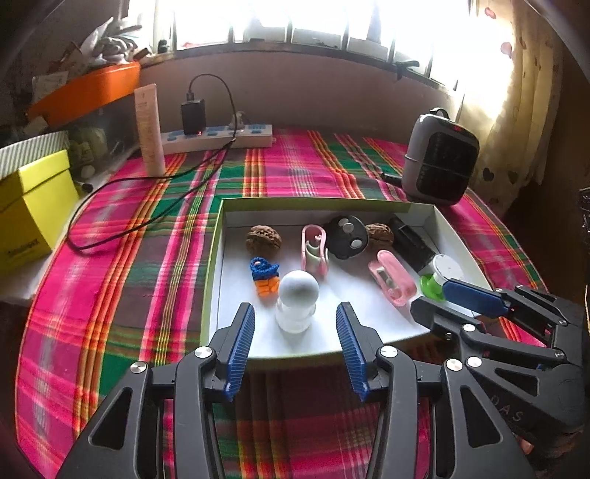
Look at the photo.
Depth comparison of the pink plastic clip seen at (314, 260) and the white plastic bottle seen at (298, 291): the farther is the pink plastic clip.
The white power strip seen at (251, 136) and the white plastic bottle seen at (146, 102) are 20 cm apart.
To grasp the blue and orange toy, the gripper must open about 2 cm.
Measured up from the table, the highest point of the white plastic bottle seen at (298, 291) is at 4 cm.
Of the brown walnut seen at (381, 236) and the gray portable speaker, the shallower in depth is the brown walnut.
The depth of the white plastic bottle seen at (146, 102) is 21 cm.
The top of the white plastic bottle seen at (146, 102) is 14 cm above the table.
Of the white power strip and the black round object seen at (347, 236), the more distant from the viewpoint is the white power strip.
